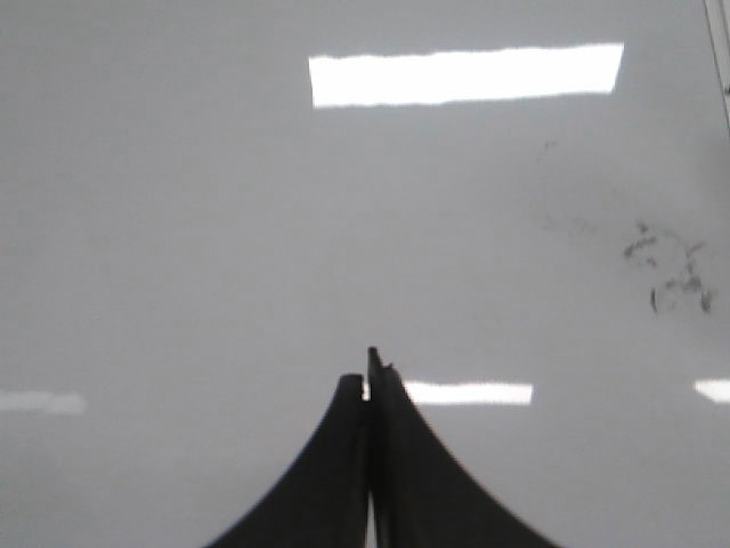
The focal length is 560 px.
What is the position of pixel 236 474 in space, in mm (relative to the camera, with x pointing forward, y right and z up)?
(339, -75, -128)

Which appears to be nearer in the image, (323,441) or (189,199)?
(323,441)

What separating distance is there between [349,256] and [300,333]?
0.060m

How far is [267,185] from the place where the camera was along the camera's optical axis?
388 mm

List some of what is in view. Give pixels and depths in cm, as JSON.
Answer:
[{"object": "board", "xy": [172, 228], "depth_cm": 38.4}]

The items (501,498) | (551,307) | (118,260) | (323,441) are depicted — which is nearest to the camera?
(323,441)

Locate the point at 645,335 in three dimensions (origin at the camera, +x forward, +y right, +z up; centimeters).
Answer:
(34.8, 17.4, -4.5)

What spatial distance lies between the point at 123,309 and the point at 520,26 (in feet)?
1.105

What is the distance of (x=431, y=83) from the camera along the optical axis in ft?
1.311

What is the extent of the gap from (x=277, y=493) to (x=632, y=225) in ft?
1.156

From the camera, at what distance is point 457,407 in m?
0.343

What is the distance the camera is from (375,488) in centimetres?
9.0

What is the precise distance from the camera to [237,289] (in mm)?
371

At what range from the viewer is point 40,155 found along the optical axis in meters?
0.402

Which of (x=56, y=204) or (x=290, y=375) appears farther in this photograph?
(x=56, y=204)

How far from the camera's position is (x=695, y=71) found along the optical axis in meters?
0.389

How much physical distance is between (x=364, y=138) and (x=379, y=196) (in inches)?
1.75

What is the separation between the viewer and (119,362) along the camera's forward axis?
0.361m
